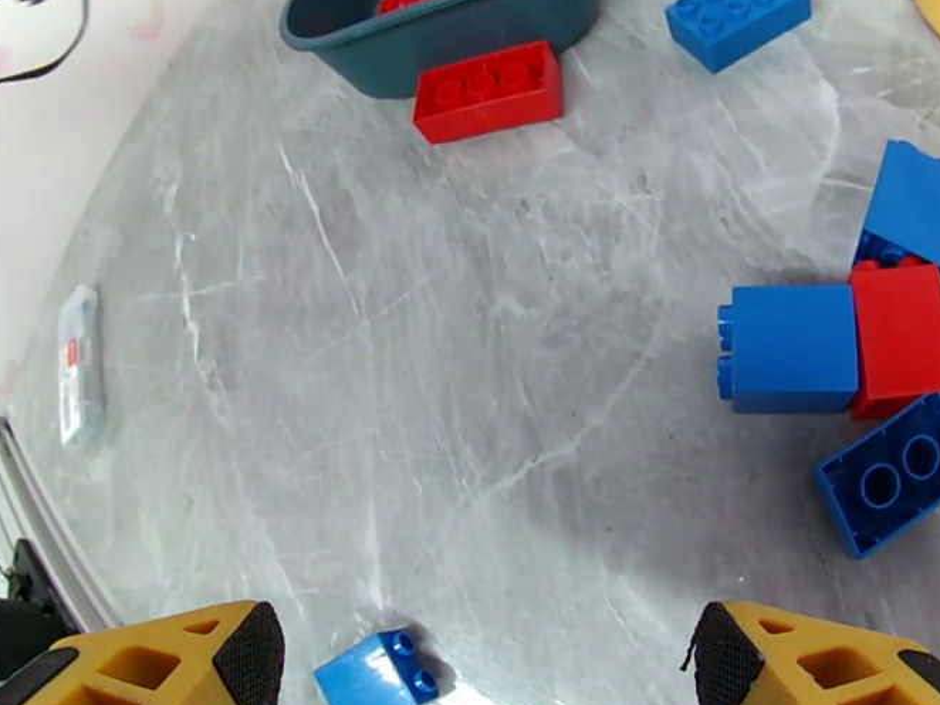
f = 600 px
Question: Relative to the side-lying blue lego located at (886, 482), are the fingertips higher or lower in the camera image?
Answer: Lower

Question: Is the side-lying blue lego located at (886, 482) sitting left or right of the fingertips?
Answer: Right

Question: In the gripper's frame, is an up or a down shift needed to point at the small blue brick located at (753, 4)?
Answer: Up

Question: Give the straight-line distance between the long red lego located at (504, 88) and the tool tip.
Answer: 22.1cm

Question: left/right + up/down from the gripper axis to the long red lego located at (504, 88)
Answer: 0.8cm right / 7.0cm up

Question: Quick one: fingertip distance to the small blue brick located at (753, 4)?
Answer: 25.1cm

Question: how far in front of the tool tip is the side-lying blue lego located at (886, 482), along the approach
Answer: 4.7cm

